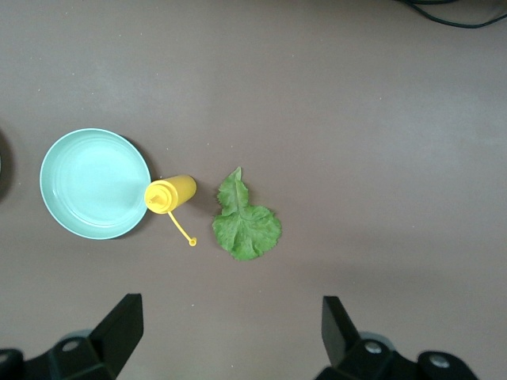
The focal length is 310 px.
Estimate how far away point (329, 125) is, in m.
0.545
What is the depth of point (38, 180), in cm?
56.5
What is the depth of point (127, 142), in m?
0.527
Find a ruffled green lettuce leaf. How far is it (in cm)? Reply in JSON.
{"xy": [245, 222], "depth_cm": 55.8}
